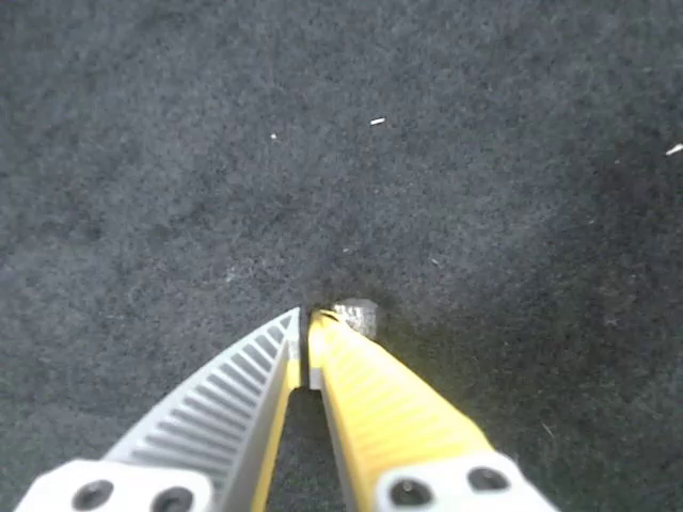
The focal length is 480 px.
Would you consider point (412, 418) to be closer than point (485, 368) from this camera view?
Yes

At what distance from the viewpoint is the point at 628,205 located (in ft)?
0.373

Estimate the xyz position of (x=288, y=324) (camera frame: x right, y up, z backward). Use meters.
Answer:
(-0.010, -0.018, -0.115)

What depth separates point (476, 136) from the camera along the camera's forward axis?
0.112 meters

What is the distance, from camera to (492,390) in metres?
0.124

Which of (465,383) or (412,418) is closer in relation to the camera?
(412,418)

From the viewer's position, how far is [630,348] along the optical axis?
4.74 inches

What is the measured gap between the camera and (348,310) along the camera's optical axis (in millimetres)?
119

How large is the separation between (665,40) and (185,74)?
107 millimetres

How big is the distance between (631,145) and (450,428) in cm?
7.7

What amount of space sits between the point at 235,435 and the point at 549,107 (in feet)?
0.313

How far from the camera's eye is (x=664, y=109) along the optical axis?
10.9 centimetres

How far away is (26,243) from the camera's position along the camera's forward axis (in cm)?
11.9

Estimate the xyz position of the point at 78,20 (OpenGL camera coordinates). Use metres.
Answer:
(-0.056, 0.051, -0.109)

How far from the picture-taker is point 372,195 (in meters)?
0.115

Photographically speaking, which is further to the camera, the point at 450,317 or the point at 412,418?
the point at 450,317

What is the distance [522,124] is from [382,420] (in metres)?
0.072

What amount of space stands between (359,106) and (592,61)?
0.052 meters

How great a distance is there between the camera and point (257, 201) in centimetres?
11.6

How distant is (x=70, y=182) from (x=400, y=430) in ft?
0.306

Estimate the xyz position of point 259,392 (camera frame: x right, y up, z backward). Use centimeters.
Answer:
(-1.4, -2.8, -9.5)
